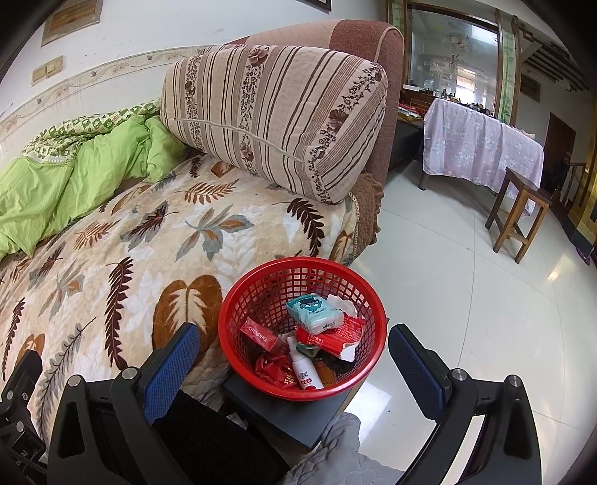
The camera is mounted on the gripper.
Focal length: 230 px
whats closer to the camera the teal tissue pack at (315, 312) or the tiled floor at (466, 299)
the teal tissue pack

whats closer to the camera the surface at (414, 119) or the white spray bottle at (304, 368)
the white spray bottle at (304, 368)

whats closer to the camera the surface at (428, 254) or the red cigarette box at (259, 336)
the red cigarette box at (259, 336)

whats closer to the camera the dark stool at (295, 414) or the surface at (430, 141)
the dark stool at (295, 414)

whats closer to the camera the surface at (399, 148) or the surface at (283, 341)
the surface at (283, 341)

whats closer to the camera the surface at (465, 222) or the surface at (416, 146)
the surface at (465, 222)

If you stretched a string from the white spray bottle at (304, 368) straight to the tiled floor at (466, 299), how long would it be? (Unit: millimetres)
about 890 millimeters

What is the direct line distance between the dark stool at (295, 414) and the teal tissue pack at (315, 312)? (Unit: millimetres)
about 199 millimeters

